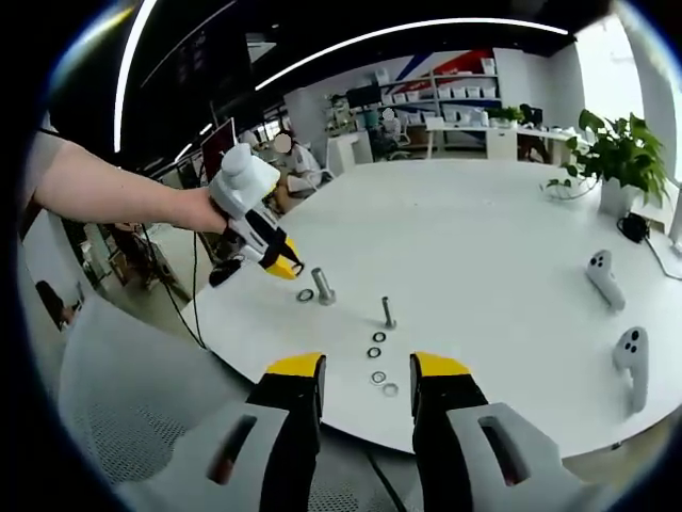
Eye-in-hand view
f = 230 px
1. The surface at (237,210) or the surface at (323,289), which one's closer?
It looks like the surface at (237,210) is nearer.
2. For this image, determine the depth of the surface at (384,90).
439.5 cm or so.
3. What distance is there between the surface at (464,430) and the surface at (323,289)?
I get 34.4 cm.
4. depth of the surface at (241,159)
Its depth is about 20.9 cm.
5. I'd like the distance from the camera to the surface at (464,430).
4.6 cm.
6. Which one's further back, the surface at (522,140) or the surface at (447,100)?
That would be the surface at (447,100).
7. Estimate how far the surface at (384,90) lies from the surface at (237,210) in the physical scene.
578.9 cm
